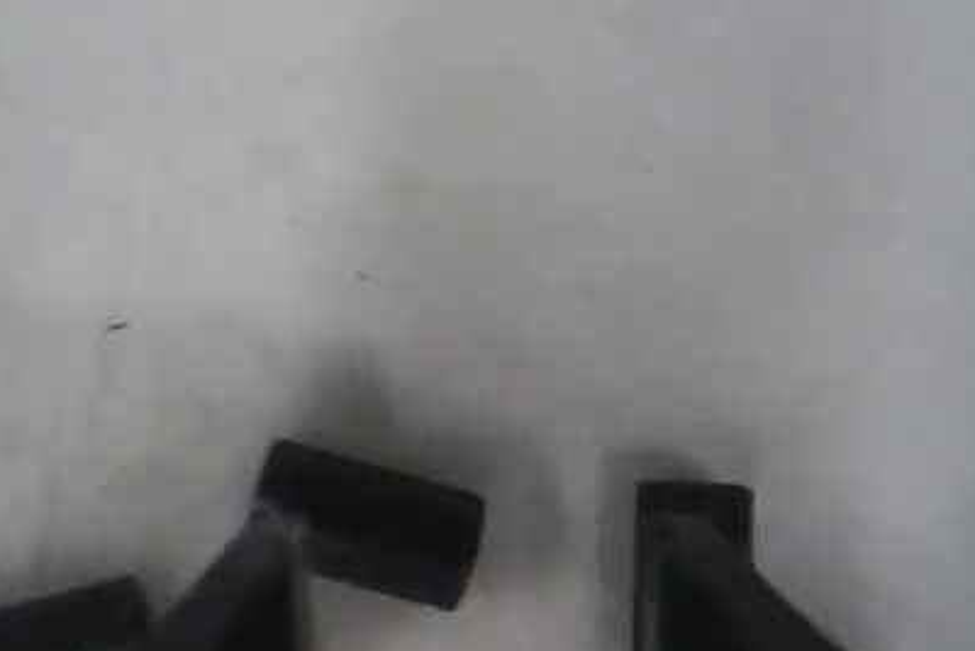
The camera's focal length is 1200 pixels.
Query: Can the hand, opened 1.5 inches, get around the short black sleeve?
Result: Yes.
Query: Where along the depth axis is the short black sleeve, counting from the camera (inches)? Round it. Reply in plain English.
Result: About 7 inches from the camera.
